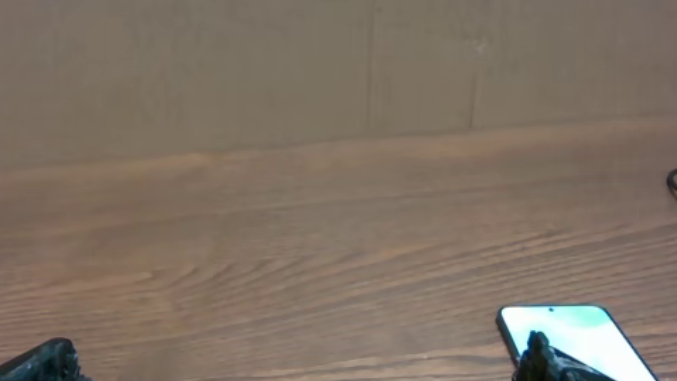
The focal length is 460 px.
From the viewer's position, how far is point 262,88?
1.917 ft

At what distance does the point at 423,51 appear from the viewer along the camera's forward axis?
60.2 cm

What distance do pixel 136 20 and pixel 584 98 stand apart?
23.69 inches

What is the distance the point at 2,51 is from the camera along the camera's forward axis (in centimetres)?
51.0

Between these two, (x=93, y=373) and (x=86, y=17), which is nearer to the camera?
(x=93, y=373)

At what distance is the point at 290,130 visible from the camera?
0.616 meters

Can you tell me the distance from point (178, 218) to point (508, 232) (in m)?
0.320

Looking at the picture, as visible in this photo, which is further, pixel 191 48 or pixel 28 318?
pixel 191 48

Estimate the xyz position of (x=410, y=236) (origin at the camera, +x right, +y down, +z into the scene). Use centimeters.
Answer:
(6.6, 4.3, 42.9)

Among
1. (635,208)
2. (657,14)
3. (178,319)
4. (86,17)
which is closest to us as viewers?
(178,319)

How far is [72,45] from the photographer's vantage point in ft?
1.712

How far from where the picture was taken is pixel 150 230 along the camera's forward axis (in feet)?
1.443

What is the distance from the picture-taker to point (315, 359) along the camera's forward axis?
0.995 feet

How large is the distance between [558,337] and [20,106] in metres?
0.619

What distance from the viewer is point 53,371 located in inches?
3.20

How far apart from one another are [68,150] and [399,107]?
0.439 metres

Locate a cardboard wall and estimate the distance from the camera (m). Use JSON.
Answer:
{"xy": [274, 45], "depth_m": 0.564}

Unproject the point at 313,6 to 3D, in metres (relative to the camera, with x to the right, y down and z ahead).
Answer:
(-0.031, -0.220, 0.553)
